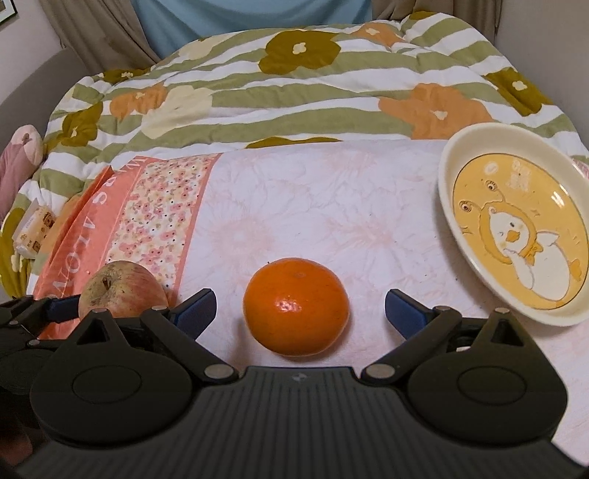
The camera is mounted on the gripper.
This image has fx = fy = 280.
[request] Judging by the image, how wide do you think the orange is? Roughly is fine.
[reply] about 61mm
[request] What's the straight distance from the plate at pixel x=447, y=173 over to the pillowcase at pixel x=88, y=236? Roughly is fine.
[reply] about 373mm
[request] Of the two, the plate and the pillowcase, which one is farther back?
[reply] the pillowcase
